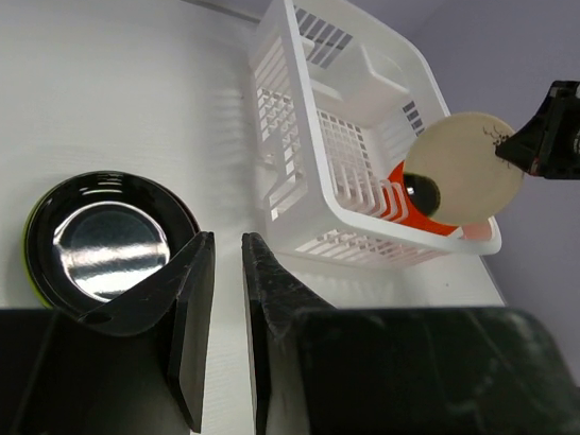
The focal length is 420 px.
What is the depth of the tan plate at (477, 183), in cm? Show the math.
Actual span: about 14.0 cm
Opposite edges: (441, 120), (491, 214)
Apparent span = sqrt((491 - 441)^2 + (214 - 120)^2) = 106 px
Depth = focal length * actual span / apparent span = 420 * 14.0 / 106 = 55.5 cm
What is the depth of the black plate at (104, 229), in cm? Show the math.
Actual span: about 14.1 cm
Opposite edges: (31, 276), (166, 190)
Apparent span = sqrt((166 - 31)^2 + (276 - 190)^2) = 160 px
Depth = focal length * actual span / apparent span = 420 * 14.1 / 160 = 37.0 cm
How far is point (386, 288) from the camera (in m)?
0.588
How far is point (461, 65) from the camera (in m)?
0.850
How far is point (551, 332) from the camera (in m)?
0.725
